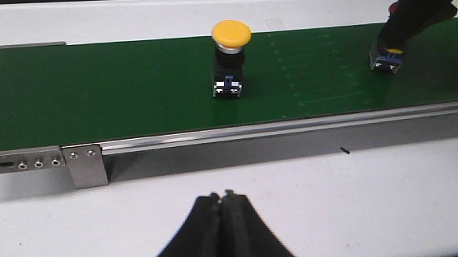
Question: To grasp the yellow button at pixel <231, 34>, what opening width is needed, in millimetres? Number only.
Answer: 37

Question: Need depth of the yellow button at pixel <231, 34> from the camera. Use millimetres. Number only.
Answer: 363

